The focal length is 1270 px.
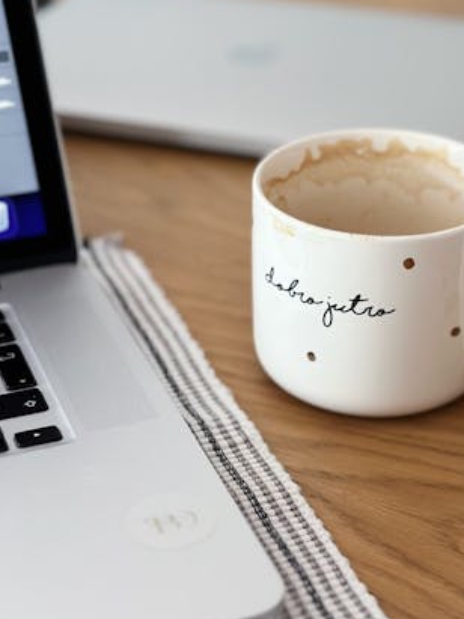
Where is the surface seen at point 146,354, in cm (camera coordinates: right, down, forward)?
(-4, 2, 64)

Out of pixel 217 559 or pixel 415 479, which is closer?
pixel 217 559

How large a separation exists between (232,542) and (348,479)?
101 mm

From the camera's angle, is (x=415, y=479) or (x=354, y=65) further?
(x=354, y=65)

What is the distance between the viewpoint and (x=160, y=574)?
453 mm

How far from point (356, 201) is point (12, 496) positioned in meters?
0.24

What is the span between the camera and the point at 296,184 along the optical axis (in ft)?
2.05

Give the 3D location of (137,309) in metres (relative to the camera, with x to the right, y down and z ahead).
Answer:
(-0.05, 0.00, 0.68)

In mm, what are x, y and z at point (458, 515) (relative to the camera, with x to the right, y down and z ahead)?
(96, 87, 532)

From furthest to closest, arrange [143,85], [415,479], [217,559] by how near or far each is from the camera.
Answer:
[143,85] > [415,479] > [217,559]

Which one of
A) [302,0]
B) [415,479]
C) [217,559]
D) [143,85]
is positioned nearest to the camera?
[217,559]

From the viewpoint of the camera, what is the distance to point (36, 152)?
654 millimetres

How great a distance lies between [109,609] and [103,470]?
0.28 ft

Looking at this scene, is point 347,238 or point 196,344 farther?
point 196,344

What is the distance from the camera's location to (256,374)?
63 centimetres

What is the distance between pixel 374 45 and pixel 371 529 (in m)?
0.50

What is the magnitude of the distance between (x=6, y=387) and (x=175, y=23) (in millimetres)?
493

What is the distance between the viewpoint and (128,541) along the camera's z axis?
473 millimetres

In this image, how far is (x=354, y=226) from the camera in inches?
25.3

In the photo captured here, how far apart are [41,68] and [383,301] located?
222 mm

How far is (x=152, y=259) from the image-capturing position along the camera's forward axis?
0.73 m

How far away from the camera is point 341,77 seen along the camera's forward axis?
0.89 m

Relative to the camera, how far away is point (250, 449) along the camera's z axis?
1.85 ft
